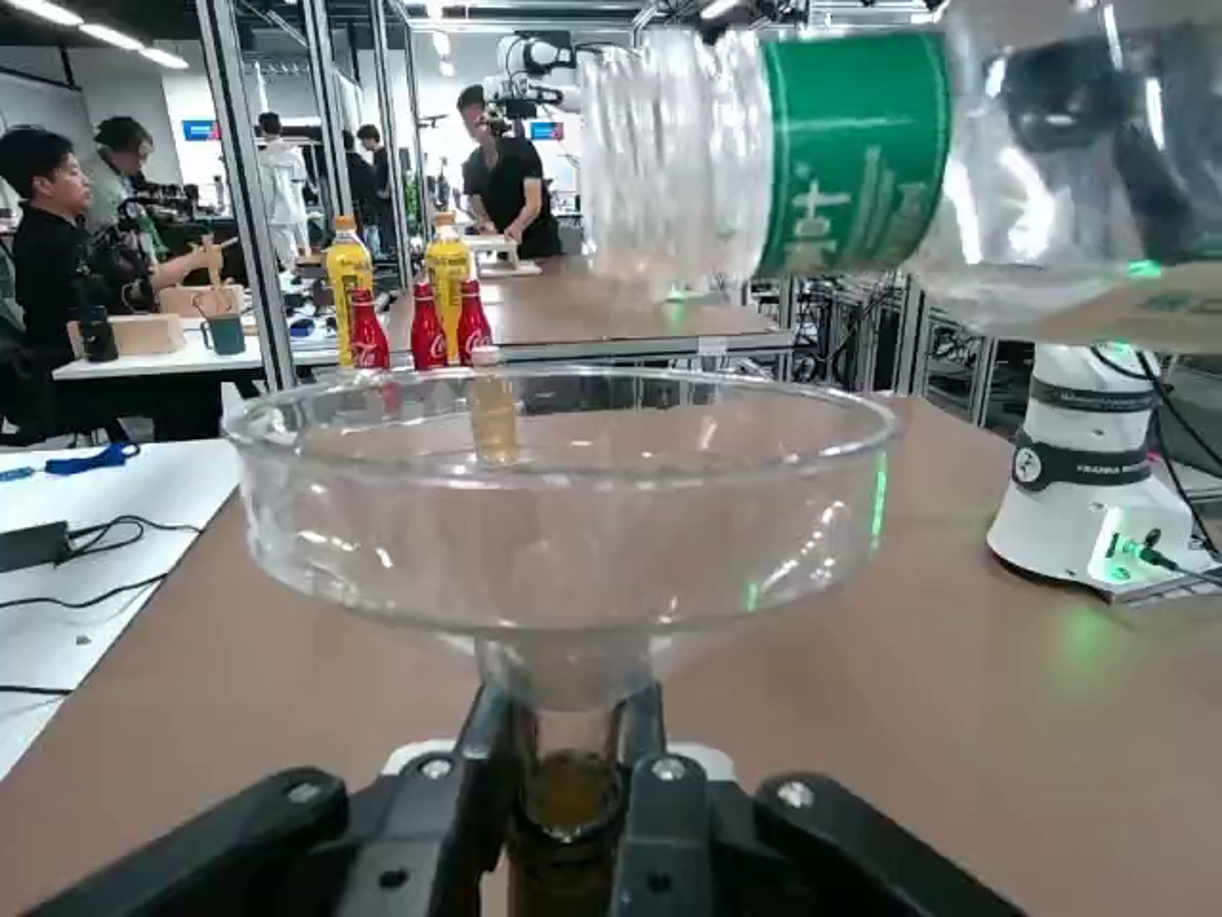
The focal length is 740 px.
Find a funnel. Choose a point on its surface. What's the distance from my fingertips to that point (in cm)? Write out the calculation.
Where the fingertips would meet: at (575, 709), depth ≈ 15.6 cm
Funnel: at (573, 526), depth ≈ 10.1 cm
Ahead = object depth - fingertip depth = 10.1 - 15.6 = -5.5 cm
Right of the fingertips ≈ 0.3 cm
Down from the fingertips ≈ -4.3 cm
Total distance = sqrt(ahead^2 + right^2 + down^2) = sqrt((-5.5)^2 + 0.3^2 + (-4.3)^2) = 7.0 cm
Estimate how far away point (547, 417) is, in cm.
21.8
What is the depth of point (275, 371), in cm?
130.9
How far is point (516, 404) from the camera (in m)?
0.215
